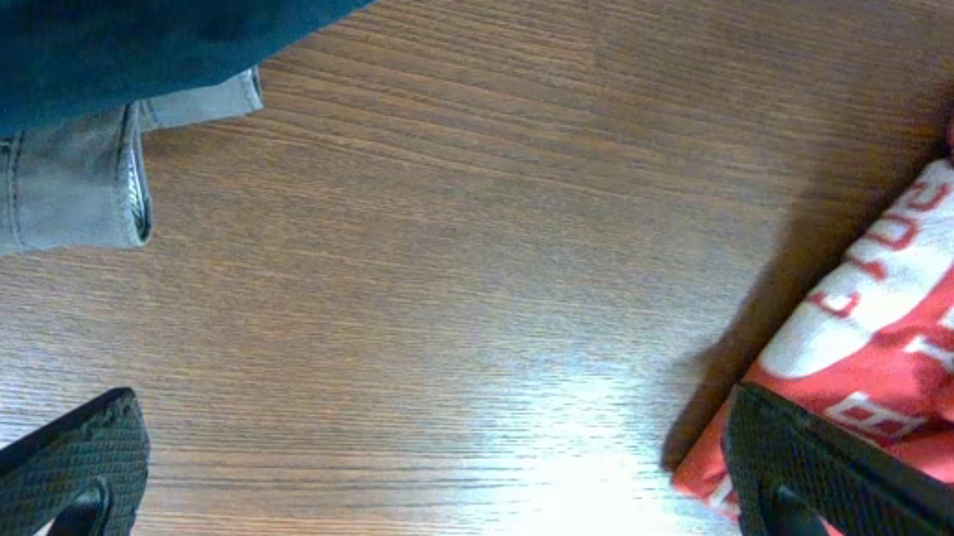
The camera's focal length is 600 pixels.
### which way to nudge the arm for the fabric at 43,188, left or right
Left.

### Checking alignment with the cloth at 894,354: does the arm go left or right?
From what I can see, right.

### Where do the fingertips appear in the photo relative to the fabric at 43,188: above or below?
The fingertips appear below the fabric at 43,188 in the photo.

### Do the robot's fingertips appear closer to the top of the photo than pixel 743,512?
Yes.

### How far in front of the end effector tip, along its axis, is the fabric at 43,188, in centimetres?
Approx. 10 cm.

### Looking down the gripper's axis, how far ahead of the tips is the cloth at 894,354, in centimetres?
Approx. 15 cm.

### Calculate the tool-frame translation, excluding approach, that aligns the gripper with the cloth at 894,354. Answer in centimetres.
The gripper should go 21 cm right and 11 cm down.

